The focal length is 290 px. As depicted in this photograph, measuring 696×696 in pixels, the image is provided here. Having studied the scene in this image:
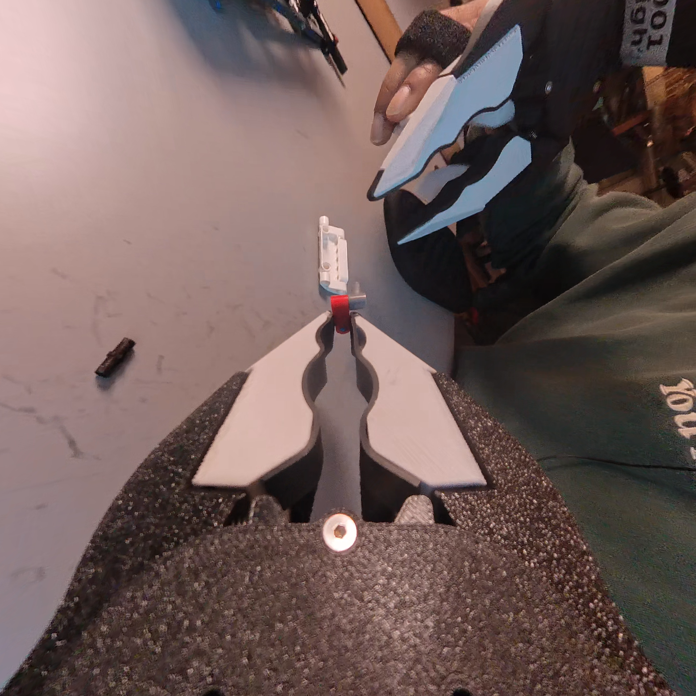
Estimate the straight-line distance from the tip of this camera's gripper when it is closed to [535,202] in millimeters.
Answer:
312

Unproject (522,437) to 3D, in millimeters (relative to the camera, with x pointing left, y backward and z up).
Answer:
(-148, -247, -76)

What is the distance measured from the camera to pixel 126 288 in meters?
0.122

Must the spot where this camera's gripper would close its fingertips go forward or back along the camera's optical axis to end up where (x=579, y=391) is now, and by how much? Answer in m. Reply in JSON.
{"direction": "forward", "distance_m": 0.086}

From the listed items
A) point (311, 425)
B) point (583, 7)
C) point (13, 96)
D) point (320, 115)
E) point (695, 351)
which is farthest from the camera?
point (320, 115)

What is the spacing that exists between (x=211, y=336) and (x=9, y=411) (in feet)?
0.227

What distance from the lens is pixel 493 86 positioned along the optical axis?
0.496 feet

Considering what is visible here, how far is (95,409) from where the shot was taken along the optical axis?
10.5cm

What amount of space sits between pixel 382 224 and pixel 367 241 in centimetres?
4.9

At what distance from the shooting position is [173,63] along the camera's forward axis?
16.8cm

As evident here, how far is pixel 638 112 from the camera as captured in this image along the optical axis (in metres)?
4.194

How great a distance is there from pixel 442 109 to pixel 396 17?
47.9 cm

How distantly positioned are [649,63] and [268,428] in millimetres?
263

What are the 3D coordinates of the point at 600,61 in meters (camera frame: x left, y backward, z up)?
(-0.144, -0.167, 0.164)

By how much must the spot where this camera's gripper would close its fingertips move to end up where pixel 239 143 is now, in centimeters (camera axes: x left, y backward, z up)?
(7.0, -3.6, 11.8)

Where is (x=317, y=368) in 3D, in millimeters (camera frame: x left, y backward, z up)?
(11, -102, -7)

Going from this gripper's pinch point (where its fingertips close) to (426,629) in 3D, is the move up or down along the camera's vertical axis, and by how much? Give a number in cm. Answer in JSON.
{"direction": "down", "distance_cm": 5.5}

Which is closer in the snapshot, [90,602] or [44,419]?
[90,602]

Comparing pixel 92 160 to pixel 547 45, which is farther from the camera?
pixel 547 45

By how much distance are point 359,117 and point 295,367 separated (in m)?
0.360

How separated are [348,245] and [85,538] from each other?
0.232m

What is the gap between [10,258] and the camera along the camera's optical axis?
0.099m

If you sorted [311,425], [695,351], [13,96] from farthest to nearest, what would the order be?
1. [695,351]
2. [13,96]
3. [311,425]

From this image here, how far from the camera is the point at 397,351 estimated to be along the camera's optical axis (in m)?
0.107

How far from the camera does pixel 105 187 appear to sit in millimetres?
126

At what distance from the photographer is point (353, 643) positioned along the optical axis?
4.0cm

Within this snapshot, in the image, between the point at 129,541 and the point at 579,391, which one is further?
the point at 579,391
